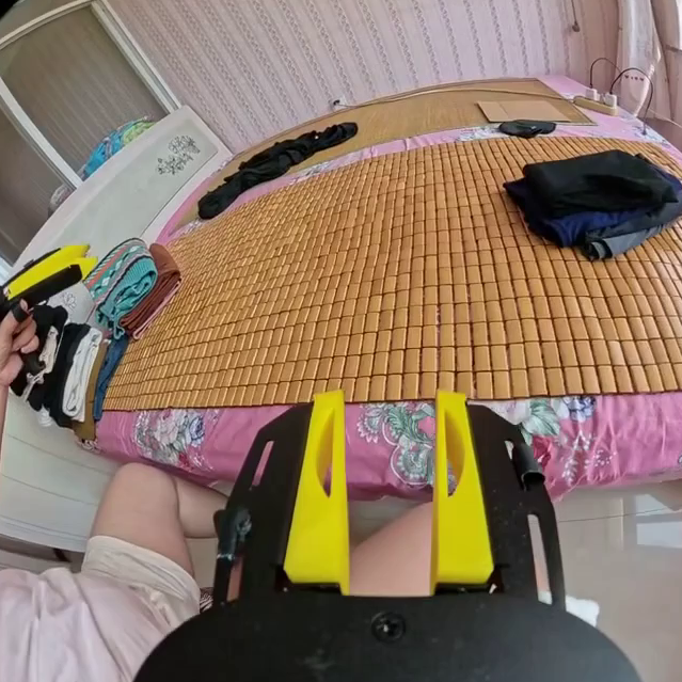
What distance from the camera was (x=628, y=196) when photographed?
32.6cm

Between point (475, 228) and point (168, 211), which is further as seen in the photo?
point (168, 211)

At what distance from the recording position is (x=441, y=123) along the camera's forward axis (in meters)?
0.89

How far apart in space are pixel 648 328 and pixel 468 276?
0.928ft

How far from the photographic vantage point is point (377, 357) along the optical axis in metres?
0.43

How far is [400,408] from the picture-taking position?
37.2cm

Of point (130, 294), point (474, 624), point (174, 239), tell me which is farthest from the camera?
point (174, 239)

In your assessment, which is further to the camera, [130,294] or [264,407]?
[130,294]

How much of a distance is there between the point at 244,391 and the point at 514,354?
17.09 inches

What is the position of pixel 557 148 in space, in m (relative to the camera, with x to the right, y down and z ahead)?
(0.533, -0.540, 0.577)

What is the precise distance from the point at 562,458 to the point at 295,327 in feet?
1.53

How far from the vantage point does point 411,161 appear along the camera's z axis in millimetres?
758

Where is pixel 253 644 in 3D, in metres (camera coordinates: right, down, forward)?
(-0.019, 0.052, 0.035)

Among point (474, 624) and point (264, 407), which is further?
point (264, 407)

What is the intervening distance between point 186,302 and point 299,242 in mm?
378

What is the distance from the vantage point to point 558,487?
0.873 feet

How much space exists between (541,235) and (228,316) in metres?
0.65

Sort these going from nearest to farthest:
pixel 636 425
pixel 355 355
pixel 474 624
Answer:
pixel 474 624, pixel 636 425, pixel 355 355

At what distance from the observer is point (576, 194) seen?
36.3 centimetres

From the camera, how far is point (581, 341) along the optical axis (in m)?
0.31

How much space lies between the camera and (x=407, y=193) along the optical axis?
2.159 feet

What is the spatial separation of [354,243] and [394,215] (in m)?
0.11

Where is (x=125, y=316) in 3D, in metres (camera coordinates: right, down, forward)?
(-0.679, -0.101, 0.829)
